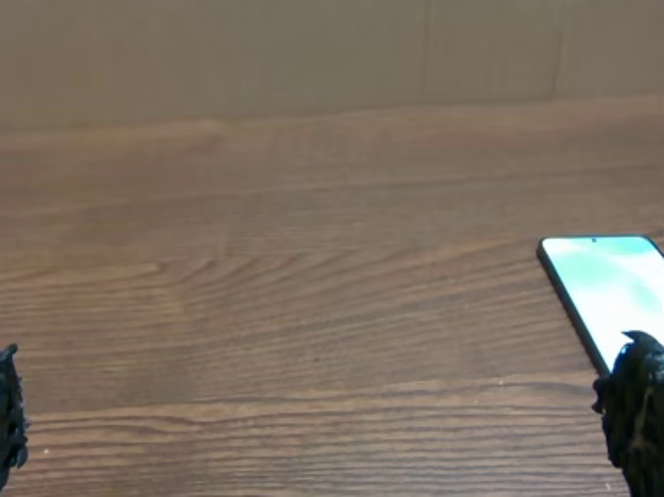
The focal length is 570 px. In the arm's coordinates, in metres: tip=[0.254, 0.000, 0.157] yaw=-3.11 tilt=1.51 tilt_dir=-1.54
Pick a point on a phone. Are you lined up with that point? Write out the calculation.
Phone: at (619, 283)
Spot straight below the gripper: below the picture
Error right in the picture ≈ 0.195 m
Error up in the picture ≈ 0.207 m
Picture right, in the arm's axes = (cos(yaw), sin(yaw)) = (cos(-3.11), sin(-3.11)) = (-1.000, -0.032)
Picture up, in the arm's axes = (-sin(yaw), cos(yaw)) = (0.032, -1.000)
Move = error right · picture right + error up · picture up = 0.195 · (-1.000, -0.032) + 0.207 · (0.032, -1.000) = (-0.188, -0.213) m
New position = tip + move = (0.254, 0.000) + (-0.188, -0.213) = (0.066, -0.213) m
Length of the move = √((-0.188)² + (-0.213)²) = 0.284 m
Lined up (within 0.02 m)? 0.284 ≥ 0.02, so no
